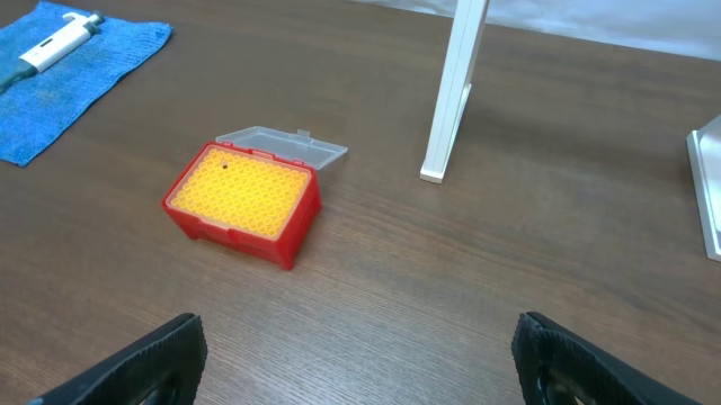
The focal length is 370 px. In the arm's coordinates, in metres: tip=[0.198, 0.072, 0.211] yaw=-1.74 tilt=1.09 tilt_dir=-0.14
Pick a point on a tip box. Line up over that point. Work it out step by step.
Tip box: pixel (242, 205)
Spot straight below the gripper: below the image
Offset right in the image ≈ -0.114 m
Offset up in the image ≈ 0.153 m
Image right, in the arm's axes = (cos(yaw), sin(yaw)) = (cos(-1.74), sin(-1.74)) = (-0.168, -0.986)
Image up, in the arm's axes = (-sin(yaw), cos(yaw)) = (0.986, -0.168)
Move = offset right · image right + offset up · image up = -0.114 · (-0.168, -0.986) + 0.153 · (0.986, -0.168) = (0.170, 0.087) m
New position = tip + move = (0.198, 0.072) + (0.170, 0.087) = (0.368, 0.159) m
Distance to move = √(0.170² + 0.087²) = 0.191 m
Lined up to begin with (within 0.02 m)? 0.191 ≥ 0.02, so no
